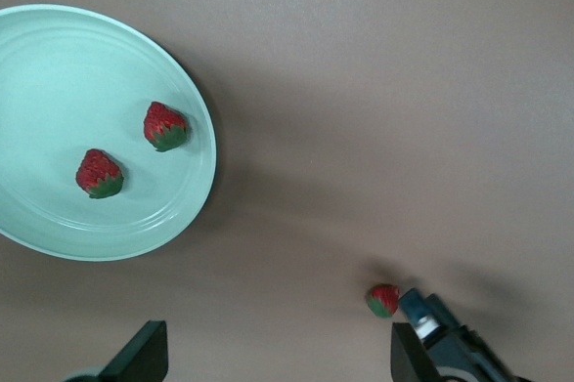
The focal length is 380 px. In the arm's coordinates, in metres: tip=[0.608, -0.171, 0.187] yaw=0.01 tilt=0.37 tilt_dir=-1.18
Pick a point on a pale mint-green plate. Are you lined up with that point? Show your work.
Pale mint-green plate: pixel (76, 77)
Going straight down, the gripper lands at: (260, 168)
Offset right in the image: about -0.132 m
Offset up in the image: about 0.085 m
Image right, in the arm's axes = (cos(yaw), sin(yaw)) = (cos(0.01), sin(0.01)) = (1.000, 0.010)
Image up, in the arm's axes = (-sin(yaw), cos(yaw)) = (-0.010, 1.000)
Move = offset right * image right + offset up * image up = -0.132 * (1.000, 0.010) + 0.085 * (-0.010, 1.000) = (-0.133, 0.084) m
Goal = tip + move = (0.608, -0.171) + (-0.133, 0.084) = (0.475, -0.087) m
Distance to move = sqrt((-0.133)^2 + 0.084^2) = 0.157 m
Lined up (within 0.02 m)? 0.157 >= 0.02, so no
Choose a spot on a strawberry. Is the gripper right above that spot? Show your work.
Strawberry: pixel (100, 177)
Going straight down, the gripper lands at: (260, 168)
Offset right in the image: about -0.122 m
Offset up in the image: about 0.015 m, after correcting for the viewing angle (in raw pixels, the point is below the landing spot)
Image right, in the arm's axes = (cos(yaw), sin(yaw)) = (cos(0.01), sin(0.01)) = (1.000, 0.010)
Image up, in the arm's axes = (-sin(yaw), cos(yaw)) = (-0.010, 1.000)
Move = offset right * image right + offset up * image up = -0.122 * (1.000, 0.010) + 0.015 * (-0.010, 1.000) = (-0.122, 0.014) m
Goal = tip + move = (0.608, -0.171) + (-0.122, 0.014) = (0.486, -0.157) m
Distance to move = sqrt((-0.122)^2 + 0.014^2) = 0.123 m
Lined up (within 0.02 m)? 0.123 >= 0.02, so no
